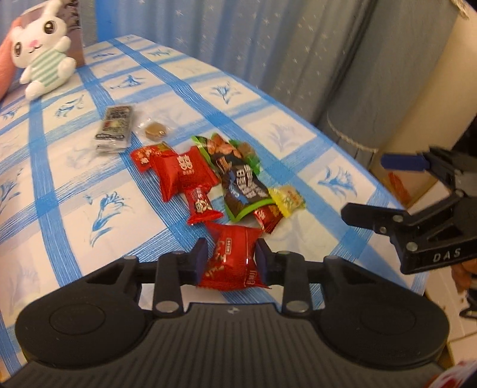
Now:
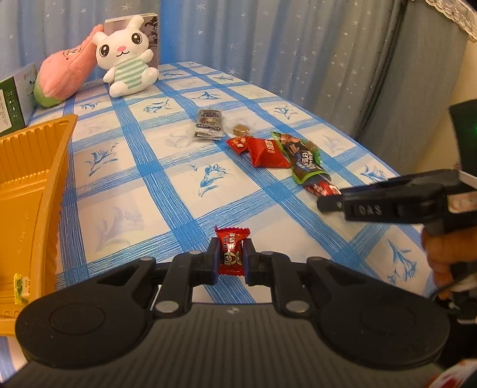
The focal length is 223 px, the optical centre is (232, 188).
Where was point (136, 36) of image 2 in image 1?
[49, 25]
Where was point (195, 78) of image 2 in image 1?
[125, 56]
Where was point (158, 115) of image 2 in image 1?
[67, 120]
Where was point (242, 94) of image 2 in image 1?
[173, 73]
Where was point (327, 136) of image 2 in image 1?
[277, 125]
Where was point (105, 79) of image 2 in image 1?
[22, 80]
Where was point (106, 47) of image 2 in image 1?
[19, 45]
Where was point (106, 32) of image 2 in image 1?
[23, 26]
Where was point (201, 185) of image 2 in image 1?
[94, 228]
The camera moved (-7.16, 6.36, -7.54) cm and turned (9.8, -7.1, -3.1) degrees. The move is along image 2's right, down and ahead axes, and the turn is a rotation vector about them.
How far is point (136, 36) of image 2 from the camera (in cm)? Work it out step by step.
In image 1: (49, 25)
Lens distortion: too large to triangulate
Depth: about 36.2 cm
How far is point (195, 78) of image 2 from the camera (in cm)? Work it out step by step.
In image 1: (125, 56)
Lens distortion: too large to triangulate
Depth: about 53.7 cm
